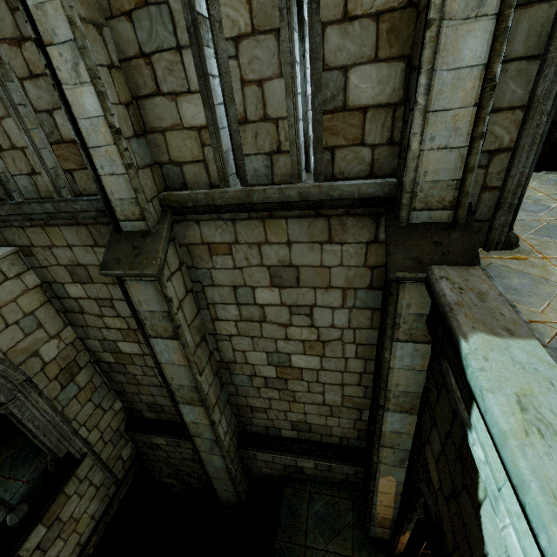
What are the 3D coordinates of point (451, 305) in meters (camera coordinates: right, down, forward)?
(1.45, 0.23, 2.34)

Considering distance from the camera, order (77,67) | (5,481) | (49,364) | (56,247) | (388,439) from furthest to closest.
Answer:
(5,481), (49,364), (56,247), (388,439), (77,67)

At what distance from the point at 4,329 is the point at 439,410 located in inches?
266

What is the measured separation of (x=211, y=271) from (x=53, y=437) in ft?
16.9

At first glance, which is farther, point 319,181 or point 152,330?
point 152,330

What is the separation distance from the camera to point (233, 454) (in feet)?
21.7

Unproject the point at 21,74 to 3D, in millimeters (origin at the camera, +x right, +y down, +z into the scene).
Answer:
(-3140, -2492, 3400)

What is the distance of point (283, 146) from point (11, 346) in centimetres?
572

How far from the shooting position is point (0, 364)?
4723mm

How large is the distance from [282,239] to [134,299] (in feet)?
7.79

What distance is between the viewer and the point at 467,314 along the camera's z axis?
2234 mm

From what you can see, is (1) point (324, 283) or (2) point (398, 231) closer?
(2) point (398, 231)

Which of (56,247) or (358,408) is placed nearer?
(56,247)

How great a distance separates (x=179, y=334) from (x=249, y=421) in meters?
3.58

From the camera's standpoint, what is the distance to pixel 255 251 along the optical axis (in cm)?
407

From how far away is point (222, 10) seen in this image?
2.72m

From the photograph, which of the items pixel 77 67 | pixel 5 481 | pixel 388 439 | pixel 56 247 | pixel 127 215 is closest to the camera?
pixel 77 67

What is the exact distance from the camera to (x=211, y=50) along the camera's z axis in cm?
313

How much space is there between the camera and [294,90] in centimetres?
298

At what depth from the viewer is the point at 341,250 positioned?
3797mm

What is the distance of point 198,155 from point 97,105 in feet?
3.69

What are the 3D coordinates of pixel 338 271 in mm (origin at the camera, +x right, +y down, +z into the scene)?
(852, -106, 3982)

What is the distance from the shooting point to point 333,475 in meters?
6.59
